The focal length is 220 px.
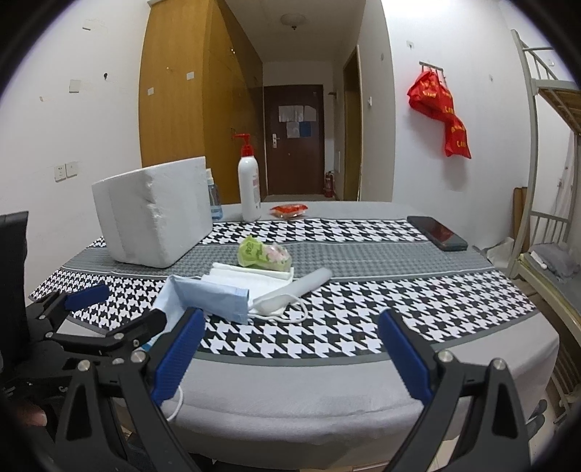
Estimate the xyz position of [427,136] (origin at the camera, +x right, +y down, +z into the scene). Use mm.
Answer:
(902, -734, 1136)

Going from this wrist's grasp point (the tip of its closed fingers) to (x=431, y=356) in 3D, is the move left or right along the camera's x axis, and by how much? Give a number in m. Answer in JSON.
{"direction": "right", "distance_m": 0.054}

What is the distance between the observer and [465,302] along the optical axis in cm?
21.5

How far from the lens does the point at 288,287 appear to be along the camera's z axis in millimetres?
259

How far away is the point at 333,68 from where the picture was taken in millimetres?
2832

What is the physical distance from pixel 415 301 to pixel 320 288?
0.398 feet

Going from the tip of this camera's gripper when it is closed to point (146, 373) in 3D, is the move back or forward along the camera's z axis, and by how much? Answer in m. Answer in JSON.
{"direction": "back", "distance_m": 0.070}

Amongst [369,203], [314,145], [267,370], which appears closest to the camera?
[267,370]

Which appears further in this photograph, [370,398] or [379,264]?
[379,264]

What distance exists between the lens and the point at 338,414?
12.6 cm

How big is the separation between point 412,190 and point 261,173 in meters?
2.67

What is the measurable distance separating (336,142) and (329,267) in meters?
3.55

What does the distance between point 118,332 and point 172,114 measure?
5.603 ft

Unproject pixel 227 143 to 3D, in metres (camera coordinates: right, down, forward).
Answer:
(-0.579, -0.956, 1.831)

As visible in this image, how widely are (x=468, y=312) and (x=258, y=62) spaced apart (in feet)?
13.19

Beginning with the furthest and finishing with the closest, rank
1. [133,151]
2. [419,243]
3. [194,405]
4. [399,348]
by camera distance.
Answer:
[133,151]
[419,243]
[194,405]
[399,348]

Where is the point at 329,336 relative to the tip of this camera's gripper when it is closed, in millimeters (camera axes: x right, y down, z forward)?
(36, 49, 71)

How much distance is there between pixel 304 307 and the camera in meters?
0.23

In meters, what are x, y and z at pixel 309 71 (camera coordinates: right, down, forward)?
(0.329, -3.107, 3.017)

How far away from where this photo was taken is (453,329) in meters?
0.18

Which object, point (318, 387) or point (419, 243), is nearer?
point (318, 387)

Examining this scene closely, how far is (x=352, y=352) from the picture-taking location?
18.0cm

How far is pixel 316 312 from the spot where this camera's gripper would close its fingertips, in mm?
112

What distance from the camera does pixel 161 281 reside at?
0.953ft

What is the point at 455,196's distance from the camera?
4.235 ft

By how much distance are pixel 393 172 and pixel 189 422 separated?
1.52 m

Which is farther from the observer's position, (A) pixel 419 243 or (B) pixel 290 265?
(A) pixel 419 243
